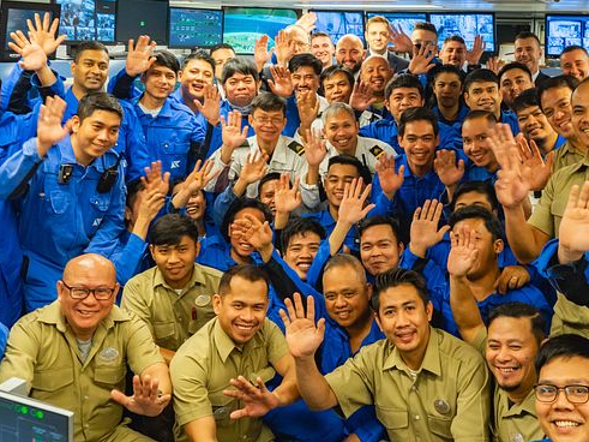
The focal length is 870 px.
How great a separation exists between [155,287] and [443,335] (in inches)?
51.5

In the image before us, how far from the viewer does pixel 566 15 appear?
26.9ft

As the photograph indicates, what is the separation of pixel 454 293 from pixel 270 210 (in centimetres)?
138

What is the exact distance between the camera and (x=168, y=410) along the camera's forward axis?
11.3 ft

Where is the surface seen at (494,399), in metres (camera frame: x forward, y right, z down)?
(2.86, 0.66, 0.59)

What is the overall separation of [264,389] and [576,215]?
4.27 feet

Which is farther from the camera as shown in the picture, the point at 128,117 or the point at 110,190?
the point at 128,117

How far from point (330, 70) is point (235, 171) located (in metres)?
1.58

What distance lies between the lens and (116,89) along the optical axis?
5.18m

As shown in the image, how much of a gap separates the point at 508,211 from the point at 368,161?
1605 mm

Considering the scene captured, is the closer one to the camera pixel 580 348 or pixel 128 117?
pixel 580 348

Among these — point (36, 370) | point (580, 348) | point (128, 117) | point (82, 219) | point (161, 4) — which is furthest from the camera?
point (161, 4)

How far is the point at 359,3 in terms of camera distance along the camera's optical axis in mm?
8983

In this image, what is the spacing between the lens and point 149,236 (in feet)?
13.6

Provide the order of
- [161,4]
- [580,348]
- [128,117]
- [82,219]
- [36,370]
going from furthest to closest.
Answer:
[161,4] → [128,117] → [82,219] → [36,370] → [580,348]

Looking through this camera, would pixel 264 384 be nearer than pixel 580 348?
No

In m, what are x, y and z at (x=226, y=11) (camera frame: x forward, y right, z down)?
(8.71, -0.67, -2.07)

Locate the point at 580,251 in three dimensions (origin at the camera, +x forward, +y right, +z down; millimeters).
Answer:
(2258, 751, 81)

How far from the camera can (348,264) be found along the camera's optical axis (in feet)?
11.0

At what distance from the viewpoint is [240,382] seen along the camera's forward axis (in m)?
3.01

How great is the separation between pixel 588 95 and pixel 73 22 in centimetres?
517

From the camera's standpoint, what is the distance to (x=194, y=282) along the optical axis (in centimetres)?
376

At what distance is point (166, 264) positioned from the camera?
146 inches
